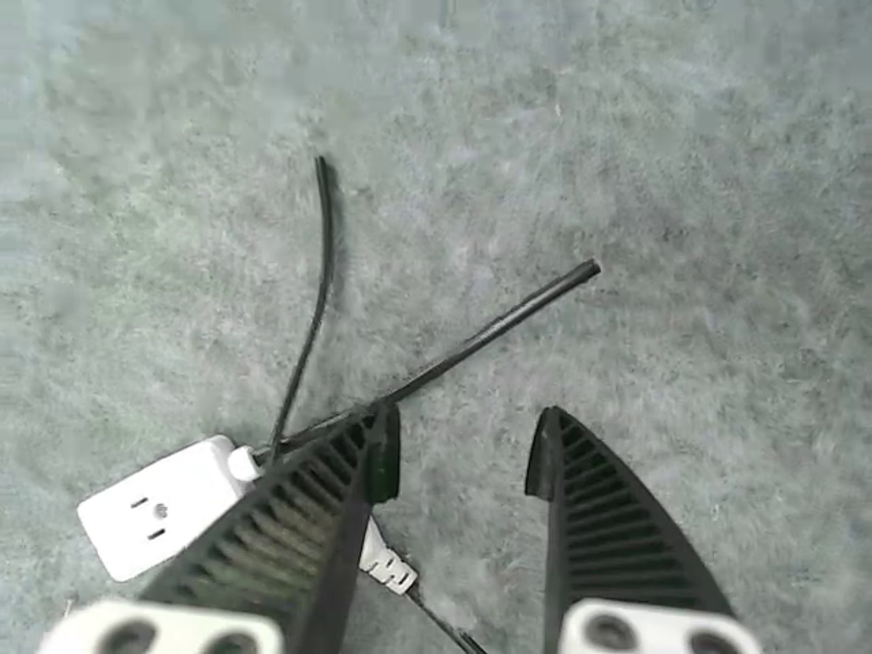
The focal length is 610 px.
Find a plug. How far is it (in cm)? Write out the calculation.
Pixel: (141, 521)
Opposite edges: (94, 546), (231, 473)
Apparent size = √((231 - 94)² + (546 - 473)²) = 155 px
Real size ≈ 5.0 cm
Distance = focal length × real size / apparent size = 610 × 5.0 / 155 = 19.7 cm
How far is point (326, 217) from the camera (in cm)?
20.9
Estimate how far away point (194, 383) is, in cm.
22.2
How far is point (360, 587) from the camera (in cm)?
21.8
